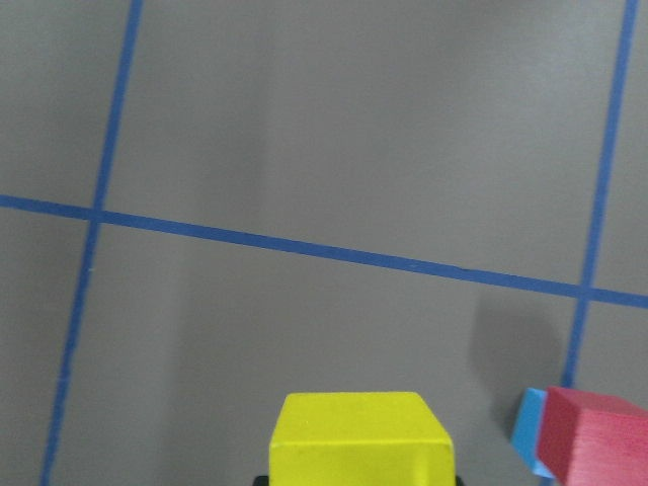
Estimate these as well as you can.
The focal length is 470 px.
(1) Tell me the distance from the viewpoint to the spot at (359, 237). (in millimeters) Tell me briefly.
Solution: From the lens, the spot at (359, 237) is about 355 millimeters away.
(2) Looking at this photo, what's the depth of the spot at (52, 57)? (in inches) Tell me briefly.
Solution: From the viewpoint of this photo, the spot at (52, 57) is 13.8 inches away.
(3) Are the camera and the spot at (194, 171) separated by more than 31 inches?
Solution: No
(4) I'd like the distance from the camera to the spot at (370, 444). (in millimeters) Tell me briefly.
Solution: The range from the camera to the spot at (370, 444) is 130 millimeters.
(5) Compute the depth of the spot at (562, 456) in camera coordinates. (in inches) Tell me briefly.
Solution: The depth of the spot at (562, 456) is 12.0 inches.
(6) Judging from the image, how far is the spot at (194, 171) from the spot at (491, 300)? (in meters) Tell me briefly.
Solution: A string stretched from the spot at (194, 171) to the spot at (491, 300) would measure 0.244 meters.
